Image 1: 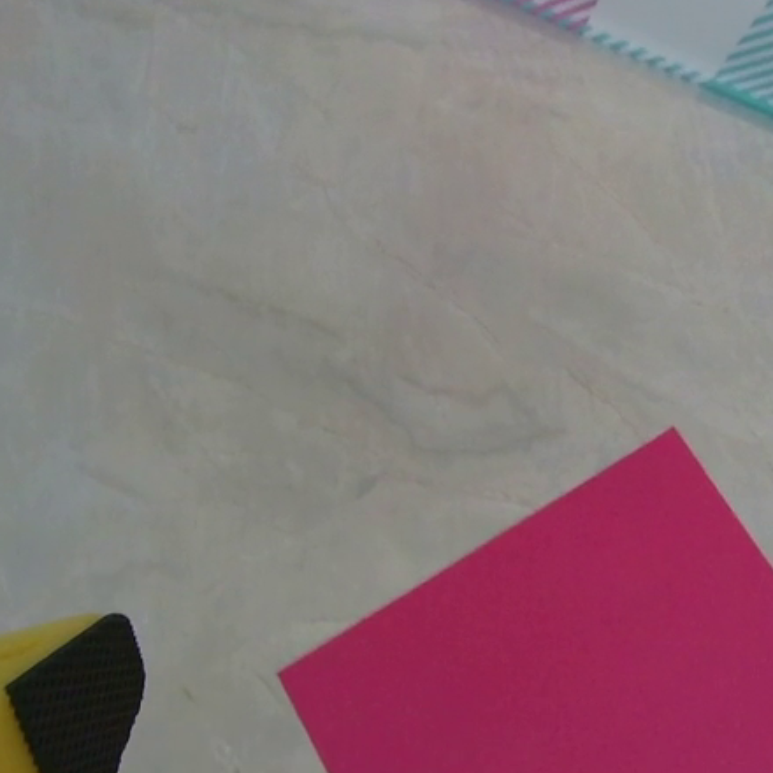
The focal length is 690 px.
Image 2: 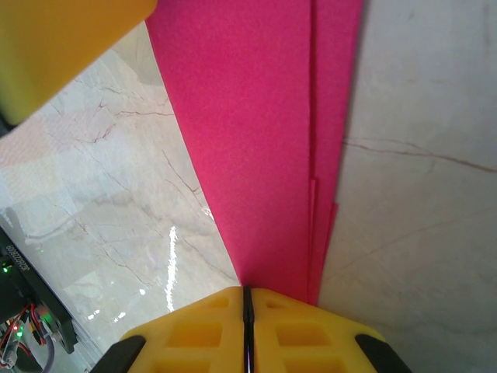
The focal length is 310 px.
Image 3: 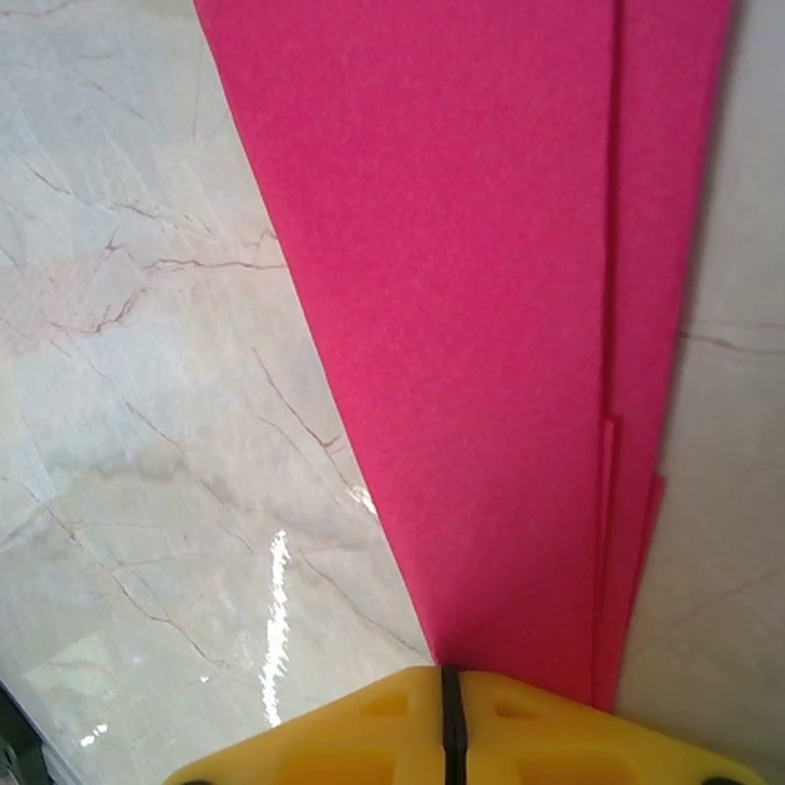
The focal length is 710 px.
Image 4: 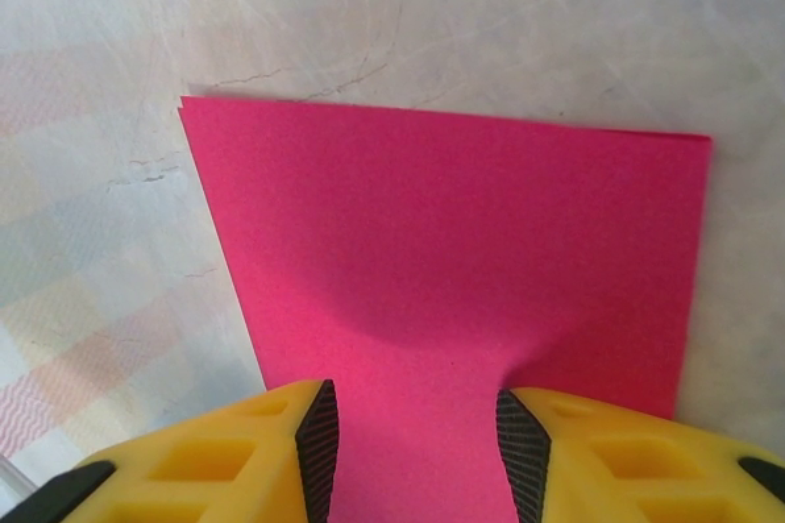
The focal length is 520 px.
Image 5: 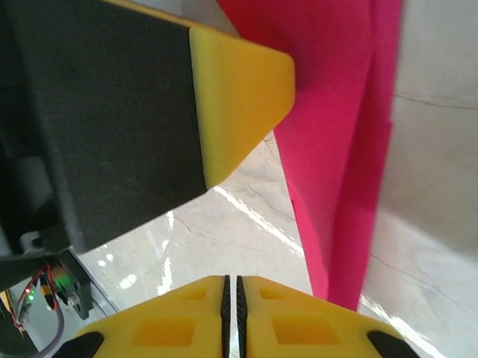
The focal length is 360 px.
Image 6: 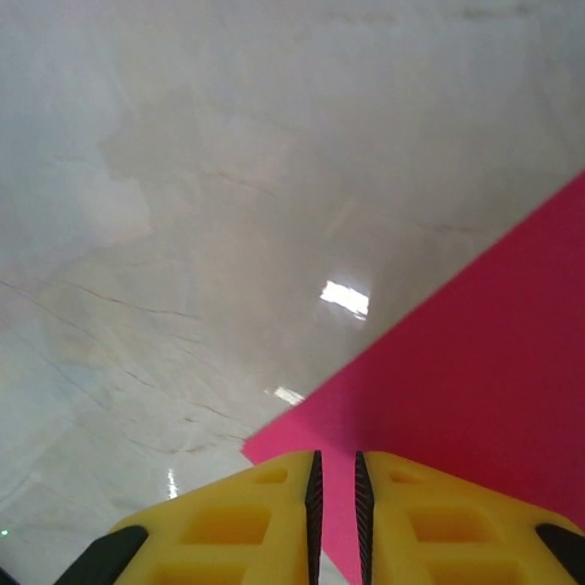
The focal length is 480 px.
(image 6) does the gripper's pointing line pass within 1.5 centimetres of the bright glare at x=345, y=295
no

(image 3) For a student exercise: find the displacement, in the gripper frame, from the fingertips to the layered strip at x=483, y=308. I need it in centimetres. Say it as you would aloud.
zero centimetres to the right, five centimetres up and zero centimetres back

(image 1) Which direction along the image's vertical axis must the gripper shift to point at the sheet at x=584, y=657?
down

